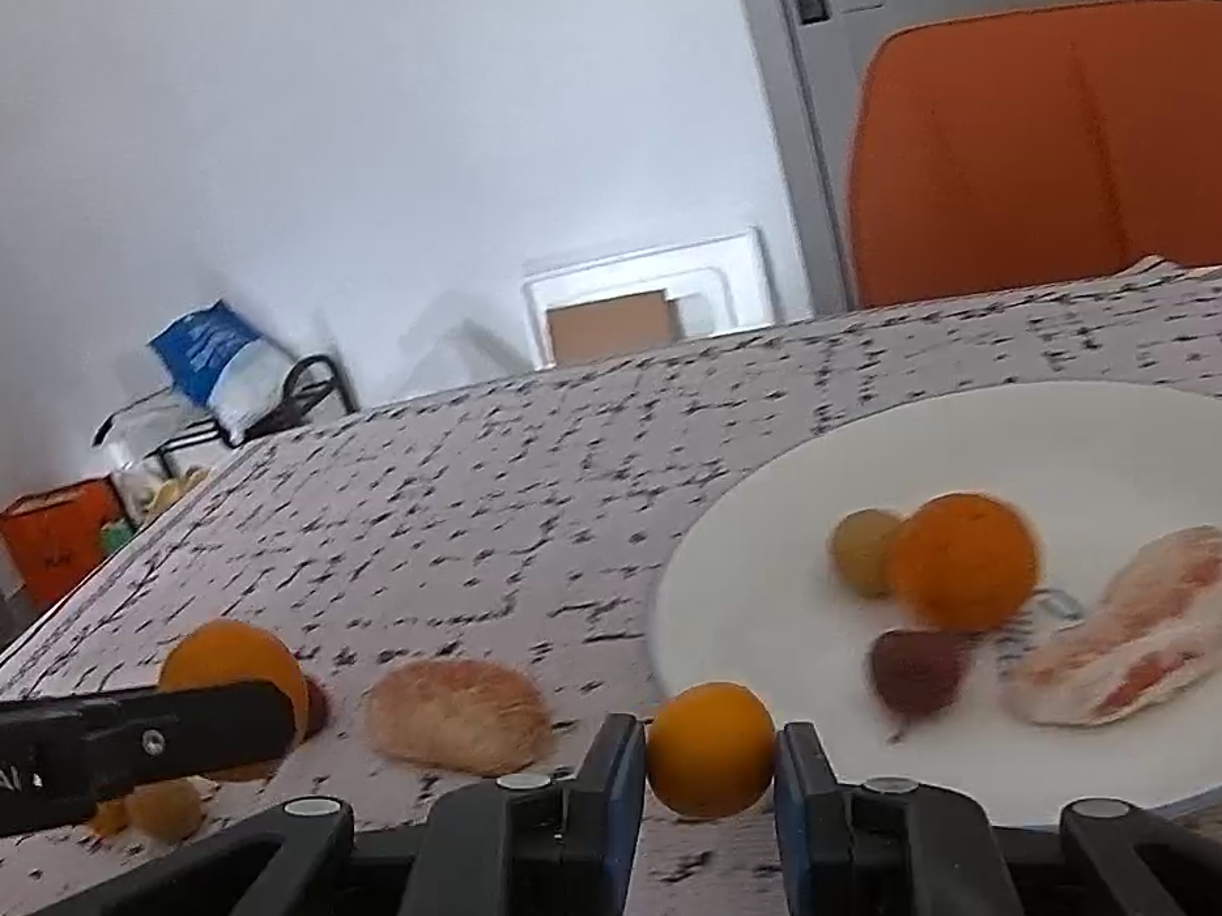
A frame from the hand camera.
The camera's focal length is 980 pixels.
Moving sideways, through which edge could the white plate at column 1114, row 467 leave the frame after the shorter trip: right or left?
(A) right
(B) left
(A) right
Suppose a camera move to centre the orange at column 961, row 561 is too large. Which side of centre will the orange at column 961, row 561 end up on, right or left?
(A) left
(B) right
(A) left
